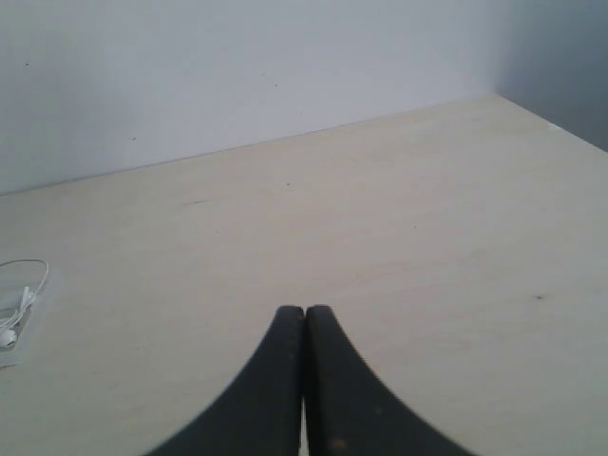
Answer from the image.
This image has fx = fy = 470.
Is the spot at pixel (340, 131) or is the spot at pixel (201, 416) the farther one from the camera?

the spot at pixel (340, 131)

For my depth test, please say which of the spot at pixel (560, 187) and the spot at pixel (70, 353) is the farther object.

the spot at pixel (560, 187)

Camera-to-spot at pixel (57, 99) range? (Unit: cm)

around 61.5 cm

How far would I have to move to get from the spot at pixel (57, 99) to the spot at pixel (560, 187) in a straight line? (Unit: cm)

around 61.4 cm

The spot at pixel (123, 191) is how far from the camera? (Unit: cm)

around 62.9 cm

